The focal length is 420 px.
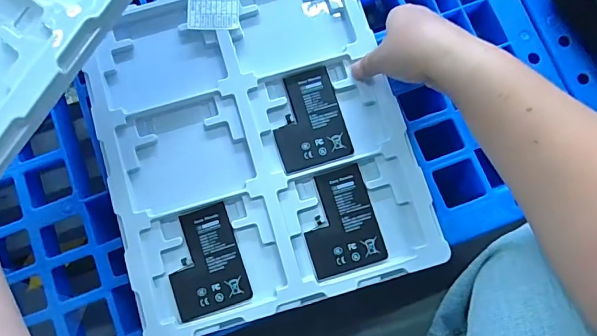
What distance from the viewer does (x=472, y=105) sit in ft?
0.961

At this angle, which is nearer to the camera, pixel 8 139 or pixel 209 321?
pixel 8 139

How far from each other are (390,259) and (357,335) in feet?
0.794

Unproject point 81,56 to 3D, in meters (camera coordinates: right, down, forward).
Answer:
(-0.125, -0.064, 0.229)

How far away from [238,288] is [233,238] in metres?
0.044

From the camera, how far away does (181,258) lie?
1.245ft

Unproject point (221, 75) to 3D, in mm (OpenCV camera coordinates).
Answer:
(-76, -91, 401)

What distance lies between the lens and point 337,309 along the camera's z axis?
595 millimetres

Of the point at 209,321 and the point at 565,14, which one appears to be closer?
the point at 209,321

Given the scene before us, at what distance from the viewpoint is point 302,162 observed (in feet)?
1.307

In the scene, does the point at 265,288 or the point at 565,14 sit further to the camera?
the point at 565,14

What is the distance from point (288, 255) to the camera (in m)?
0.383

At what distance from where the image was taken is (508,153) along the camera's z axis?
0.280 m

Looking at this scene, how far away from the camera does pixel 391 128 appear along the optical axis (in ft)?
1.333

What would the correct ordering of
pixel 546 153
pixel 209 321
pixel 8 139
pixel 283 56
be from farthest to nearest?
pixel 283 56 > pixel 209 321 > pixel 546 153 > pixel 8 139

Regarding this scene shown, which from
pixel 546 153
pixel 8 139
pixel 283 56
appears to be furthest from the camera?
pixel 283 56

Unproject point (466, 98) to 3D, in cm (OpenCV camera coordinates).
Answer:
(11.4, -4.8, 29.6)

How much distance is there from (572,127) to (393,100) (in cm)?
17.1

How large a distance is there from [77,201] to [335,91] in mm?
268

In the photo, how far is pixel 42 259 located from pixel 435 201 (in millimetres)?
372

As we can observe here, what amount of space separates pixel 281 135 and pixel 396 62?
0.420 feet

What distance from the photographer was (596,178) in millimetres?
239

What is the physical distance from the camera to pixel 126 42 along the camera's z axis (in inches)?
15.63
